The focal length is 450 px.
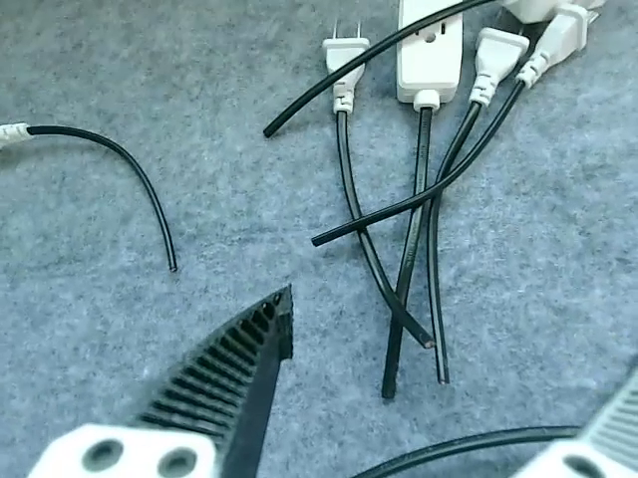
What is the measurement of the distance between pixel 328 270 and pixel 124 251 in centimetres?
10.1

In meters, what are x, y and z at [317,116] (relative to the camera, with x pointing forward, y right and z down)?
(0.228, -0.001, -0.062)

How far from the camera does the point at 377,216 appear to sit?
0.632 feet

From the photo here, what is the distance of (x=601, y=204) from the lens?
7.57 inches

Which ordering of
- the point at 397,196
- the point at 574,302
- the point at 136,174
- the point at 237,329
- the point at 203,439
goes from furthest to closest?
the point at 136,174
the point at 397,196
the point at 574,302
the point at 237,329
the point at 203,439

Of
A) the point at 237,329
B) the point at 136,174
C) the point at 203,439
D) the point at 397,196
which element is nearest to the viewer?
the point at 203,439

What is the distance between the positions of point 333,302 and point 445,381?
5.5cm

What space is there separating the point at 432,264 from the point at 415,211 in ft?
0.079

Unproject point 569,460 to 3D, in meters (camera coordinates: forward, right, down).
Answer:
(0.069, 0.038, 0.034)

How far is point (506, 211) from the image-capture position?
197 mm

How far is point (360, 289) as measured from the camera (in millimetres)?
195

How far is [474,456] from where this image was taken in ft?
0.553

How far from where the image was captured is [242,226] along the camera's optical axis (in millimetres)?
214

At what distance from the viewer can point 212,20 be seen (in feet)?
0.852

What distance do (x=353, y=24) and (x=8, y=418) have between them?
0.255 m

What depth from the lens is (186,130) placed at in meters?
0.237

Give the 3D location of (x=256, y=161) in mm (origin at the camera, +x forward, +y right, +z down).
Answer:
(224, -31, -39)

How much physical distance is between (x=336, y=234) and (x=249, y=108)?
8.9 cm

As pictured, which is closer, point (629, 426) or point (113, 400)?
point (629, 426)

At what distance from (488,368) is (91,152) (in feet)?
0.725

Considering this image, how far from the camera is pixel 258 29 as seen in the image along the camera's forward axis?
0.828 feet

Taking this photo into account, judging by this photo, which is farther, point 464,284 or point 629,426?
point 464,284

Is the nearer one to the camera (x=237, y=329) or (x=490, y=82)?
(x=237, y=329)
